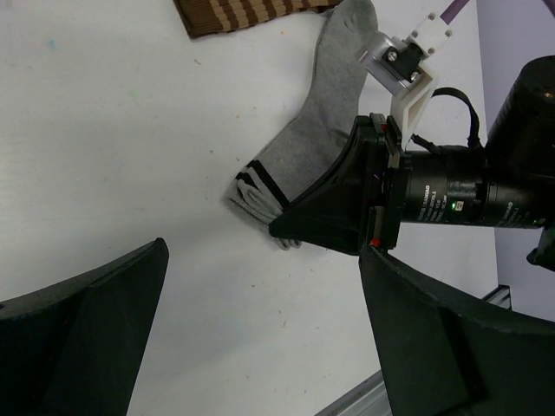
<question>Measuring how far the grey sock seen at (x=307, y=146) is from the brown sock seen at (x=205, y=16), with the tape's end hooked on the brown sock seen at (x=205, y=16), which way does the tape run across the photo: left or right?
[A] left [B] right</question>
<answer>B</answer>
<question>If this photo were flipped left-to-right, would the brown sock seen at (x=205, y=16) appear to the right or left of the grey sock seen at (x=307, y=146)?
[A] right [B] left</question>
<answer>A</answer>
